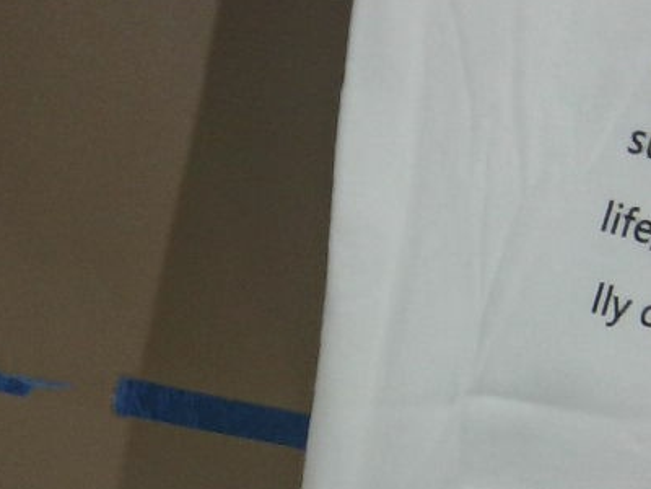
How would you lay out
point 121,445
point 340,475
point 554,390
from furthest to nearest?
1. point 554,390
2. point 121,445
3. point 340,475

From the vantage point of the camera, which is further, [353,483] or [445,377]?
[445,377]

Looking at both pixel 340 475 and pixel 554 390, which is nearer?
pixel 340 475

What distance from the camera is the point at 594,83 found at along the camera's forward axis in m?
0.210

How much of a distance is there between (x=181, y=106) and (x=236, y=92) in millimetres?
14

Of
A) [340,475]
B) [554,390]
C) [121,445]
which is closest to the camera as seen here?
[340,475]

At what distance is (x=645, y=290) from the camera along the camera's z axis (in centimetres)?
22.1

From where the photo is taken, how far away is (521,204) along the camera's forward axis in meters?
0.207

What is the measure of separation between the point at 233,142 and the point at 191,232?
25mm

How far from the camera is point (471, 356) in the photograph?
0.207m

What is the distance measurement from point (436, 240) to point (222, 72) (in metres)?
0.068

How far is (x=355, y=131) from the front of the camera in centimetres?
18.5

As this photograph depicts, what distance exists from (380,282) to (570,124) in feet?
0.230

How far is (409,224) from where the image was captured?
190mm

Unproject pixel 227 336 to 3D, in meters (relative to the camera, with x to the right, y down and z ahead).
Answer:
(-0.026, 0.024, 0.198)

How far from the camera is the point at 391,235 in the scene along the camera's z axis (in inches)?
7.37

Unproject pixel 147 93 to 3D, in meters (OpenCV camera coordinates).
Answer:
(-0.044, -0.037, 0.185)

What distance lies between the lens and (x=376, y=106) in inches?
7.37

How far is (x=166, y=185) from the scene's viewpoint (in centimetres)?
18.9

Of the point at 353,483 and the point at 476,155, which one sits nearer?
the point at 353,483

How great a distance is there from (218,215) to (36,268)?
0.048m

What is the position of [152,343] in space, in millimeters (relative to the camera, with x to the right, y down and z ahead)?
(-45, 26, 194)
